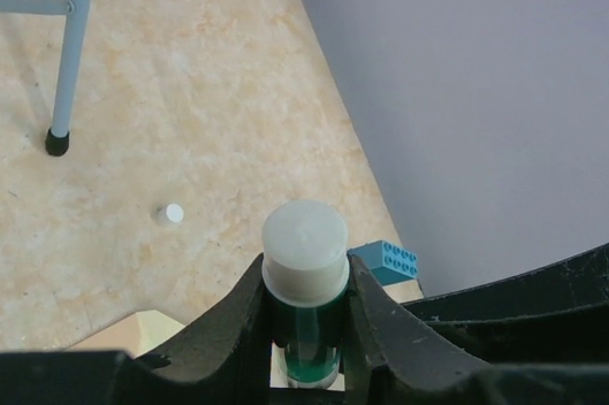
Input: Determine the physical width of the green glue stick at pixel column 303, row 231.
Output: Best guess: 1.7 cm.
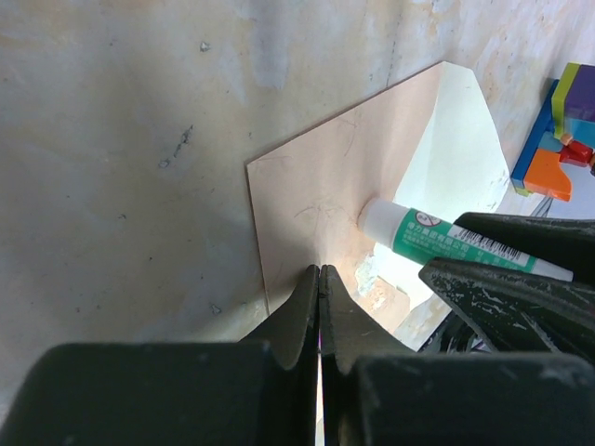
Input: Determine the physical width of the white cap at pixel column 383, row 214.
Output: Best guess: 1.6 cm.
